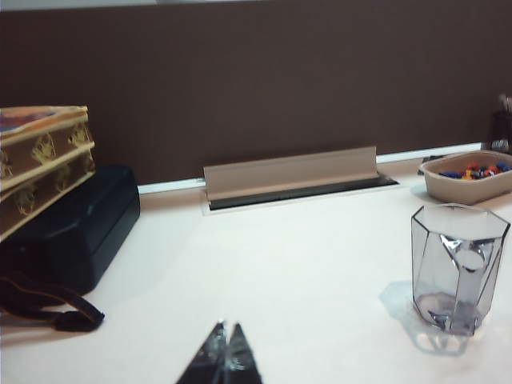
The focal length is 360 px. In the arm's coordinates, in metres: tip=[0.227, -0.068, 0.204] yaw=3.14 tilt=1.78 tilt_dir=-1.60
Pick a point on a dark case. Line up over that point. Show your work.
Dark case: pixel (76, 232)
Where the gripper would land: below the image
Error right in the image ≈ -0.210 m
Error up in the image ≈ 0.302 m
Image right, in the arm's axes = (cos(yaw), sin(yaw)) = (cos(3.14), sin(3.14)) = (-1.000, 0.002)
Image up, in the arm's axes = (-sin(yaw), cos(yaw)) = (-0.002, -1.000)
Move = error right * image right + error up * image up = -0.210 * (-1.000, 0.002) + 0.302 * (-0.002, -1.000) = (0.209, -0.302) m
Target = tip + move = (0.227, -0.068) + (0.209, -0.302) = (0.436, -0.370) m
Length of the move = sqrt(0.209^2 + (-0.302)^2) = 0.367 m
Lined up already (within 0.02 m)? 0.367 >= 0.02, so no
